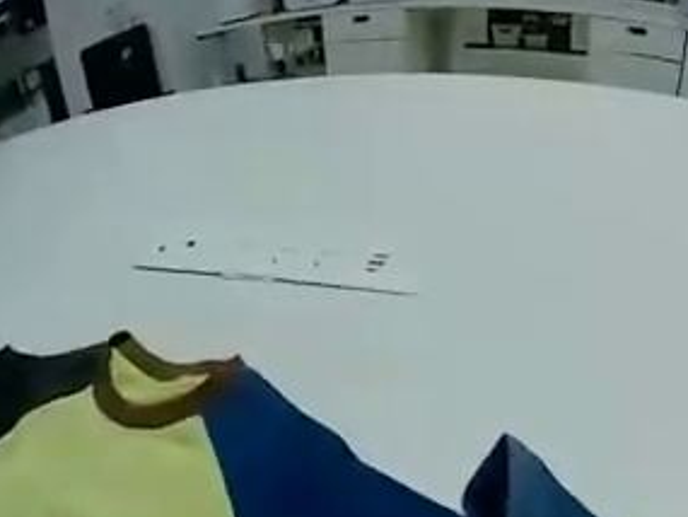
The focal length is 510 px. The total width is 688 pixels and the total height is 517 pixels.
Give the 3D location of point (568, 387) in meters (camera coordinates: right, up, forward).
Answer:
(0.131, -0.076, 0.272)

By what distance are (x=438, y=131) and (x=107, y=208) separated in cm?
44.5

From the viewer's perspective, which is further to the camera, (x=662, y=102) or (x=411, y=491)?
(x=662, y=102)

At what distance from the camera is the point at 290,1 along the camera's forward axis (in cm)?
219.8

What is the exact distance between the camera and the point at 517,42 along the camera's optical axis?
414.4 cm

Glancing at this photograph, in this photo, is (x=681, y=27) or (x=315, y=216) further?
(x=681, y=27)

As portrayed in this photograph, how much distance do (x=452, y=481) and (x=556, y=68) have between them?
3.958 metres

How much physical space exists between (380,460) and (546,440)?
9.2 centimetres

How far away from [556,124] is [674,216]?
0.840ft

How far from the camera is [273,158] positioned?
2.118 ft

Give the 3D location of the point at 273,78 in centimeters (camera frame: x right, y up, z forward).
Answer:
(-43.8, 101.7, 276.2)

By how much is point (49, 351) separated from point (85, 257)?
15.6 centimetres

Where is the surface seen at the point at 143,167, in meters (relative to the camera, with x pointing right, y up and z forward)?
(-0.312, 0.144, 0.733)

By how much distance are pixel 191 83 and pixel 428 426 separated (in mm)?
2819

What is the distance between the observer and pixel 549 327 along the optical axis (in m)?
0.318

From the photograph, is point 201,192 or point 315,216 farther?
point 201,192

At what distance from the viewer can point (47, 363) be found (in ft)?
1.262

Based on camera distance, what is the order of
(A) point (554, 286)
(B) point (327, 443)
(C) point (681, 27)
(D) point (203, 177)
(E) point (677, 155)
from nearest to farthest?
1. (B) point (327, 443)
2. (A) point (554, 286)
3. (E) point (677, 155)
4. (D) point (203, 177)
5. (C) point (681, 27)

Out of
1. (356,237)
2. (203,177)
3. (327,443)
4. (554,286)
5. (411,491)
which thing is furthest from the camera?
(203,177)

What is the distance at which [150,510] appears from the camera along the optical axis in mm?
250

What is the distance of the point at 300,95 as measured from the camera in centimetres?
87.6

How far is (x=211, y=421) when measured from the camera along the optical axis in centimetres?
29.7

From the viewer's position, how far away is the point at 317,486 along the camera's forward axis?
9.64 inches
